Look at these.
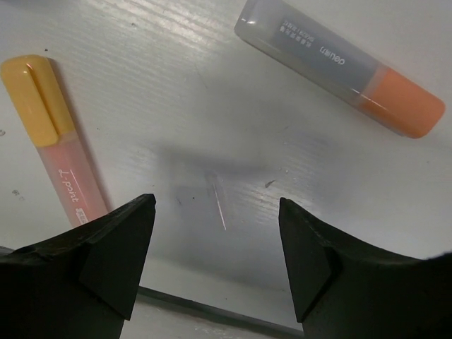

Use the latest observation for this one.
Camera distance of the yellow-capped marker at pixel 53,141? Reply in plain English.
I'd say 0.148 m.

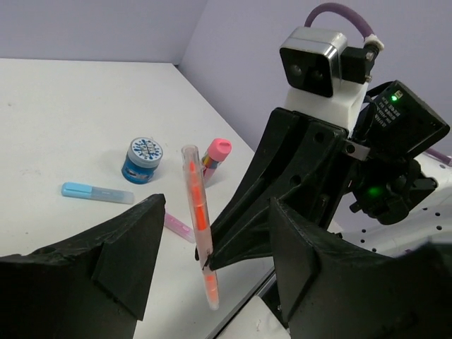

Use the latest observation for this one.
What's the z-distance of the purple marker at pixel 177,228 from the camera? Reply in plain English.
0.514 m or so.

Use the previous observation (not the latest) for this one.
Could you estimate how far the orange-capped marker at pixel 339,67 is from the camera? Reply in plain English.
The camera is 0.139 m from the orange-capped marker at pixel 339,67.

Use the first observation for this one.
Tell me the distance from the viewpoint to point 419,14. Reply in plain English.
Somewhere near 0.142 m.

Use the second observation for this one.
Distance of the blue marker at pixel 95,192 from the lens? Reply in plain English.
Somewhere near 0.478 m.

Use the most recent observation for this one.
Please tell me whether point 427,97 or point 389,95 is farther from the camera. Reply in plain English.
Point 427,97 is the farther one.

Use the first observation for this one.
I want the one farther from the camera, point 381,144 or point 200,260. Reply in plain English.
Point 200,260 sits farther back.

